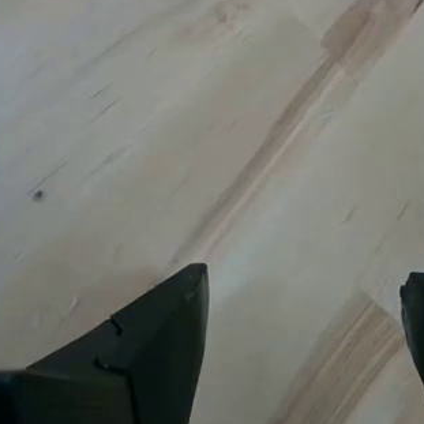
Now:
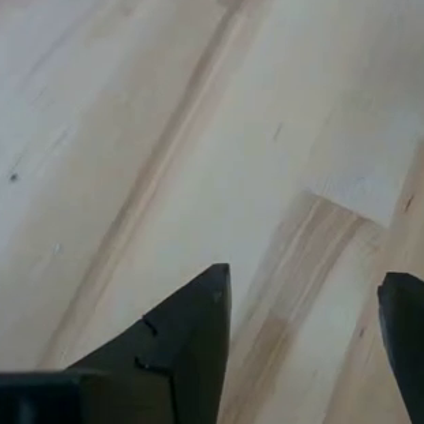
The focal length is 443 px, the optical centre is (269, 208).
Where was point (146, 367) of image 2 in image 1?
on the gripper
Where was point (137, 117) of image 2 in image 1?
[206, 157]
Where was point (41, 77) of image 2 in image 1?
[104, 70]
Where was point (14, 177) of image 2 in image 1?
[39, 195]
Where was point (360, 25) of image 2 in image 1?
out of view
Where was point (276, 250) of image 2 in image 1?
[319, 354]
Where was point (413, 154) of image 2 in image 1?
out of view
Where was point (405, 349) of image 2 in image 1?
on the gripper
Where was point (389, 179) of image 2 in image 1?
out of view
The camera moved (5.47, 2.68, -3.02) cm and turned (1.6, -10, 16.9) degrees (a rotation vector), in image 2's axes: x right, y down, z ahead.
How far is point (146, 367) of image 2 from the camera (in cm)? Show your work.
Same point in image 1: it moves with the camera, so can't triangulate
Depth ≈ 5.9 cm
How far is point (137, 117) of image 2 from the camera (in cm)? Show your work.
Same point in image 1: (206, 157)
Lens distortion: small
Corrected for the turn = (206, 157) rotated by (-1.6, 10, -16.9) degrees = (273, 179)
Disparity in x = 273 − 137 = 136 px
Pixels from centre = 273 − 269 = 4 px
Depth = (focal length × move right − pixels from centre × move ahead) ÷ disparity = (443 × 5.47 − 4 × (-3.02)) ÷ 136 = (2423.21 − (-12.08)) ÷ 136 = 2435.29 ÷ 136 = 17.9 cm
